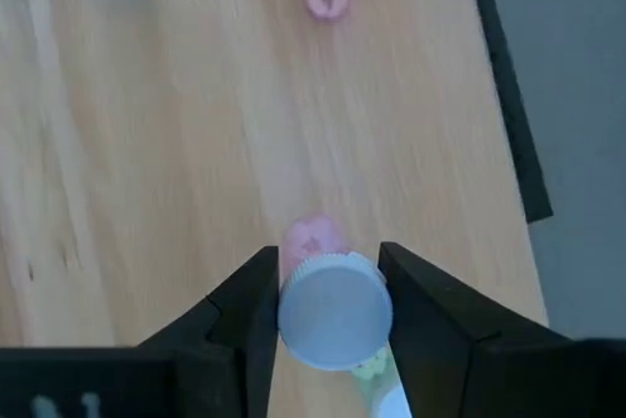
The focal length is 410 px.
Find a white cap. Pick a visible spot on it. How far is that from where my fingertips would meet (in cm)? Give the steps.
Where the fingertips would meet: at (325, 263), depth ≈ 10.9 cm
White cap: at (336, 310), depth ≈ 8.8 cm
Ahead = object depth - fingertip depth = 8.8 - 10.9 = -2.1 cm
Right of the fingertips ≈ 0.0 cm
Down from the fingertips ≈ 0.6 cm
Straight-line distance = √(ahead² + right² + down²) = √((-2.1)² + 0.0² + 0.6²) = 2.2 cm
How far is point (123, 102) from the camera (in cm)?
17.6
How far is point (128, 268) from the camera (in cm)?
17.2
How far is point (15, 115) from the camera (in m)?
0.31
